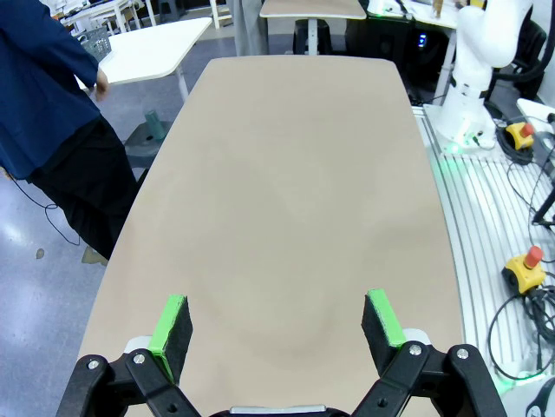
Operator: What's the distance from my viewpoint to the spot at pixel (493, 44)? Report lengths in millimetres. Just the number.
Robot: 516
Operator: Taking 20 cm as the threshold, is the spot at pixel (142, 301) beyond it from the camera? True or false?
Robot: true
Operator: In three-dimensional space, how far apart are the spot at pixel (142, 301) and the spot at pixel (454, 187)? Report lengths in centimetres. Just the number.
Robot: 76.8
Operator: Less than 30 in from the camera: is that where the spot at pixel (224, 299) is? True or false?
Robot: true
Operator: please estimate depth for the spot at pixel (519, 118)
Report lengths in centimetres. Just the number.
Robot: 80.8
